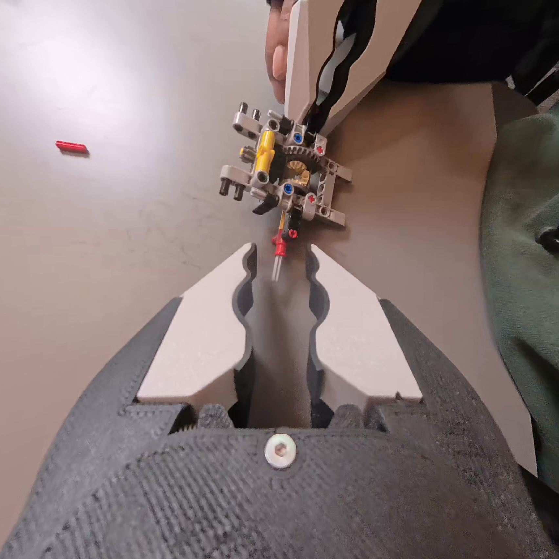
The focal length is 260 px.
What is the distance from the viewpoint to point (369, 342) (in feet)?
0.256

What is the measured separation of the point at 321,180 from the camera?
0.568 feet

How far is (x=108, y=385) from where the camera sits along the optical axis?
6.7cm

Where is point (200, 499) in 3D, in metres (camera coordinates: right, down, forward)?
(-0.013, 0.037, 0.046)

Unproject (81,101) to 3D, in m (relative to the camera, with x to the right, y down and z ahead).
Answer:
(-0.129, -0.117, 0.170)

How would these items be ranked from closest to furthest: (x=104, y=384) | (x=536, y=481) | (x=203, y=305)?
(x=104, y=384)
(x=203, y=305)
(x=536, y=481)

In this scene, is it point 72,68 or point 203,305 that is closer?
point 203,305

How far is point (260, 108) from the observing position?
0.195m

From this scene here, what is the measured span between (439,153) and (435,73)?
81 mm

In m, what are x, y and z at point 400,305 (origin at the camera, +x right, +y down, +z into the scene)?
(0.082, 0.017, 0.177)

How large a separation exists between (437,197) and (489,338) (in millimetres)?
111

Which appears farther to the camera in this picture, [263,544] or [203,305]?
[203,305]

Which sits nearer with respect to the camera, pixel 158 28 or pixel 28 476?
pixel 28 476

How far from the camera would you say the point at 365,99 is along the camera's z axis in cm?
21.7

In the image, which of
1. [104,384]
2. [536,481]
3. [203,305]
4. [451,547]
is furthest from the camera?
[536,481]

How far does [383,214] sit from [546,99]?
743mm

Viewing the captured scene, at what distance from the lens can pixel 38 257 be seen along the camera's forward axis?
0.144 metres

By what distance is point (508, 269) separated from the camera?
0.185 meters

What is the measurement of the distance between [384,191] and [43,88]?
241 mm

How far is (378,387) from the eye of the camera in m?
0.066

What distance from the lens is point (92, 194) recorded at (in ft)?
0.516

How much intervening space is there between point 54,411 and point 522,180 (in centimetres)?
34.3

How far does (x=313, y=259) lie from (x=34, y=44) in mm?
240
